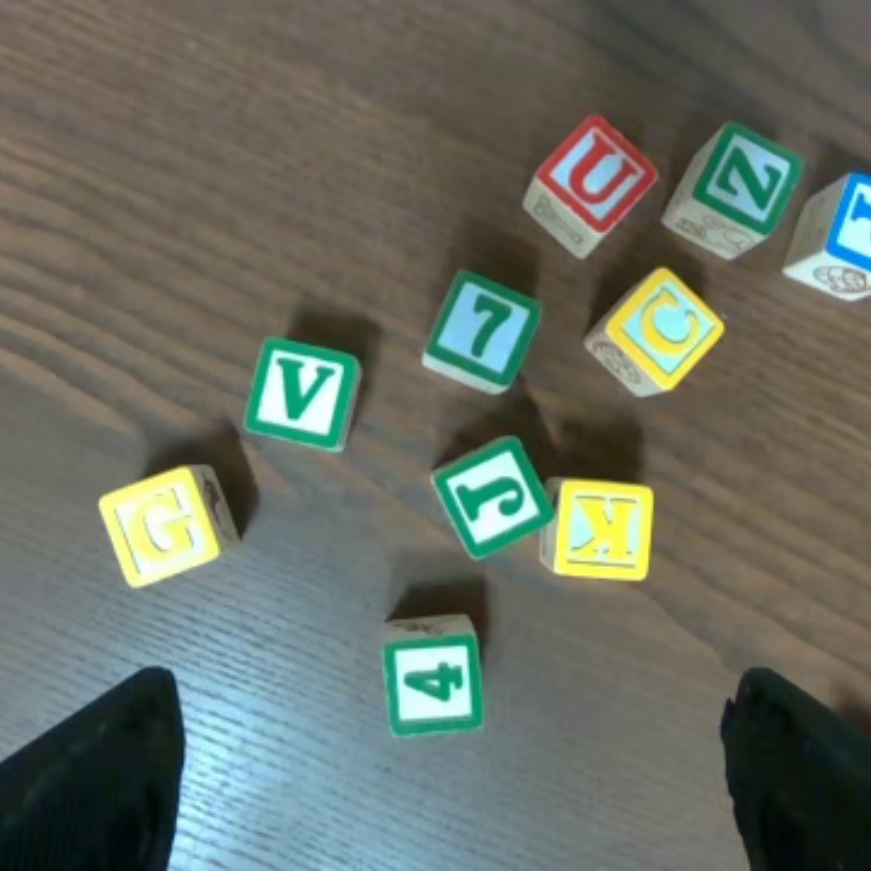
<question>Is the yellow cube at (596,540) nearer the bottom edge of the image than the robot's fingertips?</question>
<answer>no</answer>
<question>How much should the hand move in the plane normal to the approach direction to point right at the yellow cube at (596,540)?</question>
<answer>4.7 centimeters right and 6.7 centimeters down</answer>
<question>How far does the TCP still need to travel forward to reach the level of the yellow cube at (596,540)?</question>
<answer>~13.9 centimeters</answer>
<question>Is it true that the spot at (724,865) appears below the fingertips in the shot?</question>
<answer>yes</answer>
